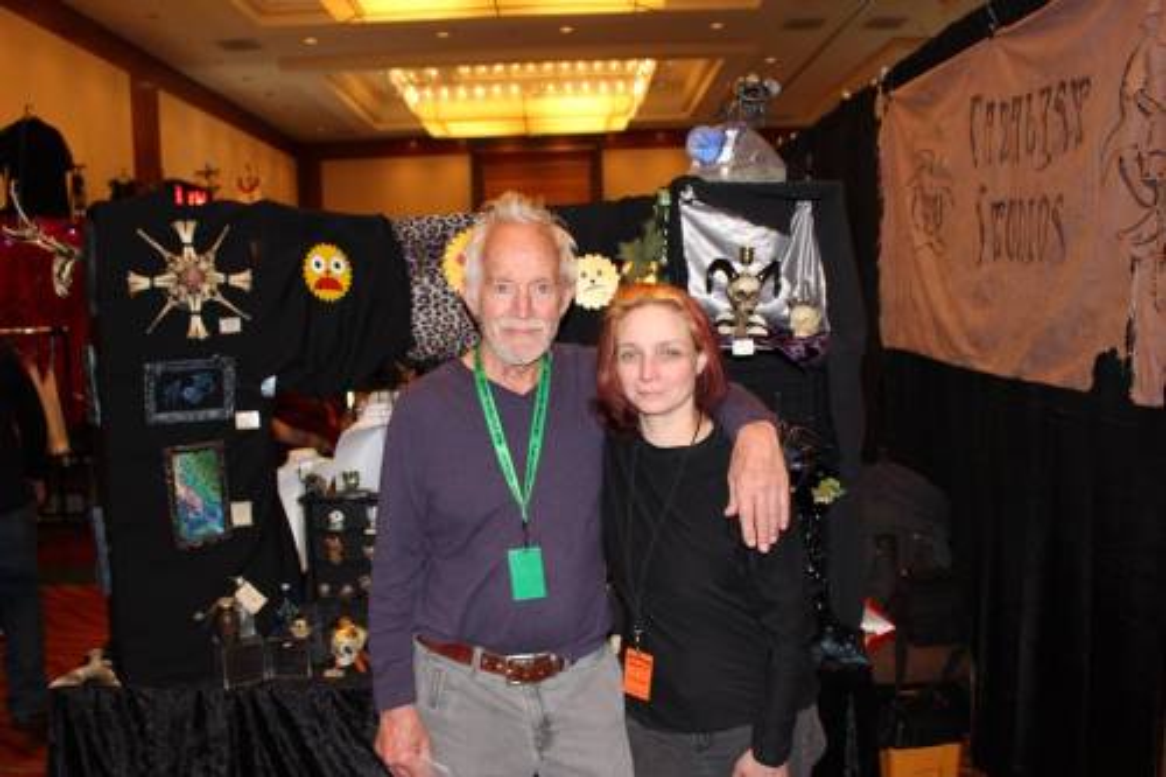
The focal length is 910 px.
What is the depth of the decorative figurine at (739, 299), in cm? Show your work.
Edges: (742, 246), (742, 340)
Real size ≈ 22.7 cm
Size in pixels = 340 - 246 = 94 px
Distance = focal length × real size / size in pixels = 910 × 22.7 / 94 = 219.8 cm
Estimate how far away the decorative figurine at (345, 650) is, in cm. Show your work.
Edges: (343, 616), (343, 676)
Real size ≈ 15.4 cm
Size in pixels = 676 - 616 = 60 px
Distance = focal length × real size / size in pixels = 910 × 15.4 / 60 = 233.6 cm
